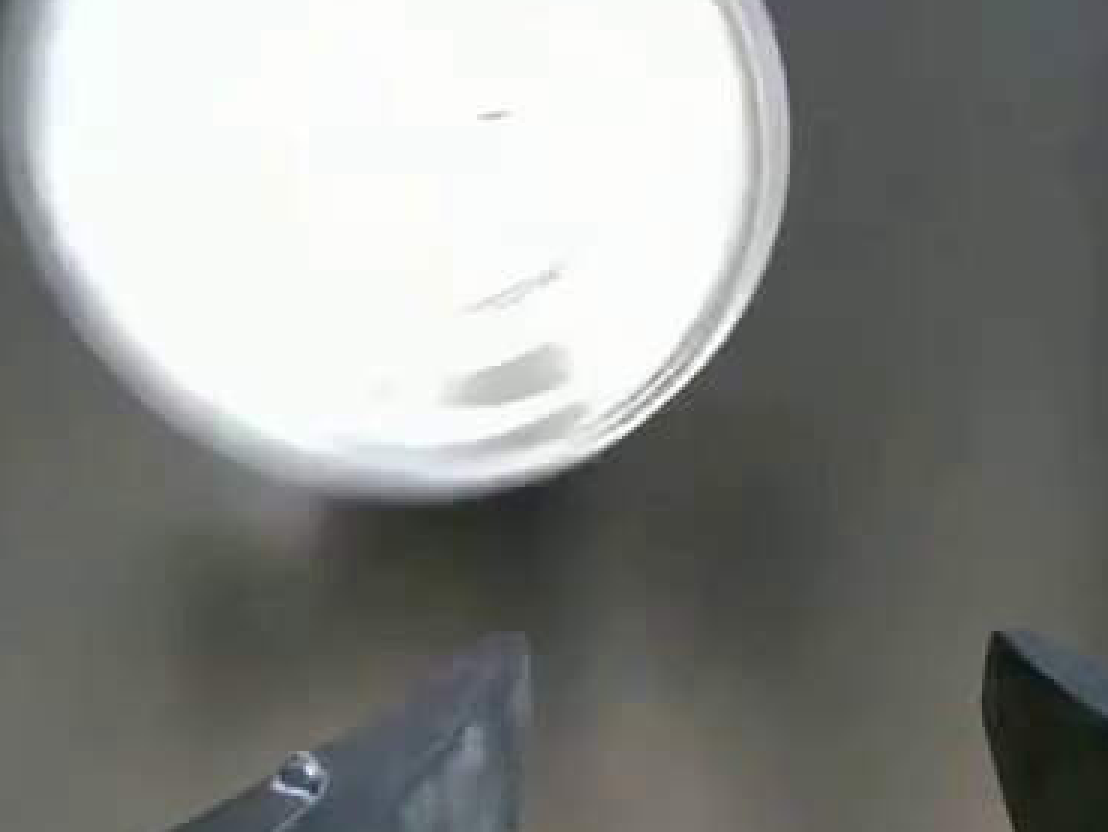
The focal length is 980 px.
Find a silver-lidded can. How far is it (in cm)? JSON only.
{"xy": [403, 196], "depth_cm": 15.3}
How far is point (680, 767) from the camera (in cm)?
16.8
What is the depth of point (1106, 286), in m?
0.181
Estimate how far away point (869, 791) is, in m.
0.176
